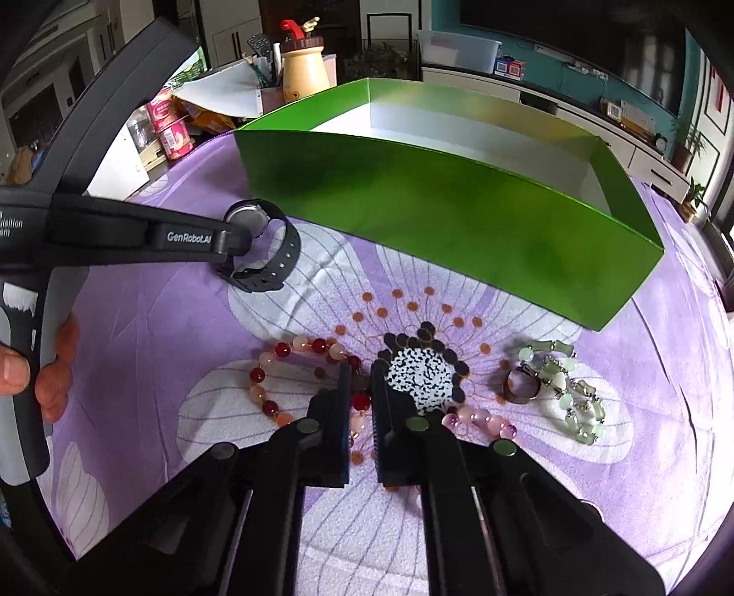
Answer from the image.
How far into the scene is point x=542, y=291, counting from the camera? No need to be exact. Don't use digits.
fourteen centimetres

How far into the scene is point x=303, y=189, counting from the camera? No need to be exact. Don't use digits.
eighteen centimetres

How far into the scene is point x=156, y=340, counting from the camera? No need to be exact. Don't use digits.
fourteen centimetres

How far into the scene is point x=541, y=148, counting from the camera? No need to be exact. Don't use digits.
twenty-two centimetres

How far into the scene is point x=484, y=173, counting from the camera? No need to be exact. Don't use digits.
eleven centimetres

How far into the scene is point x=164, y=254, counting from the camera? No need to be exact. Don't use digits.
eight centimetres

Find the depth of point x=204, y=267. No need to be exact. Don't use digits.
eighteen centimetres

